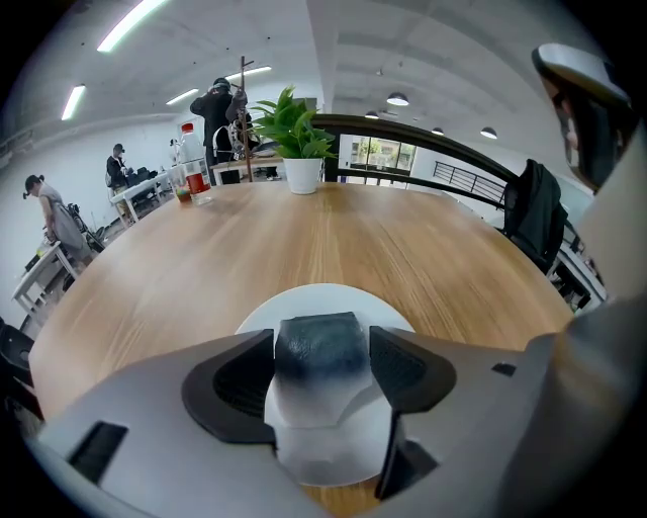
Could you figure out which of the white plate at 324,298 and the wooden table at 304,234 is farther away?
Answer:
the wooden table
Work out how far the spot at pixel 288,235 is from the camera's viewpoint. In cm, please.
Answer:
23.9 centimetres
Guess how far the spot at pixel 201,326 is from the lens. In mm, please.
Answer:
115 millimetres
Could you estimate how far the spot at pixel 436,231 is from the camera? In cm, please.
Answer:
27.6 centimetres
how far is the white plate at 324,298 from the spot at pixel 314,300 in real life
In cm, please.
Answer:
0.9 centimetres
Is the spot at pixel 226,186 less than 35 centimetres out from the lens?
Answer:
no
